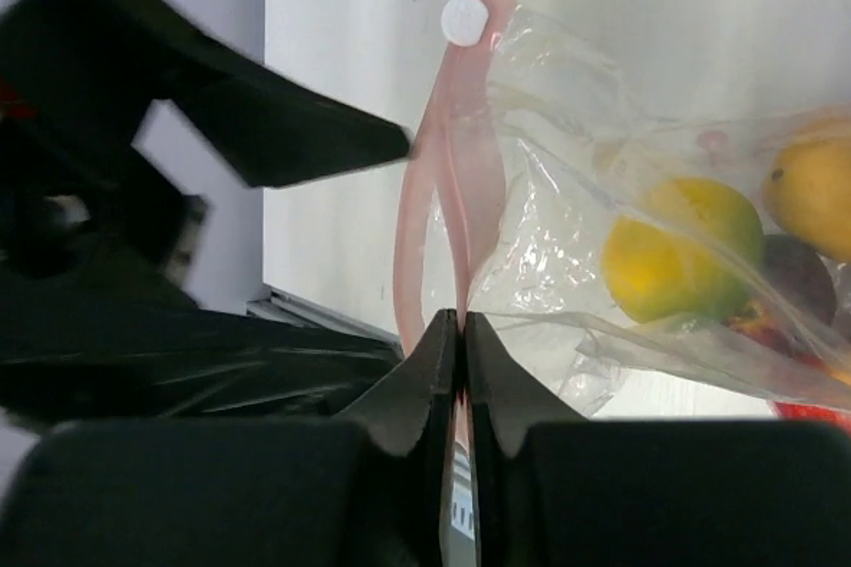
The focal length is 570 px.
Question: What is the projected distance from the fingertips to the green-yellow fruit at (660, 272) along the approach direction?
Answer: 3.5 in

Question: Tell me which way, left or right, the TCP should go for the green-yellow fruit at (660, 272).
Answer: right

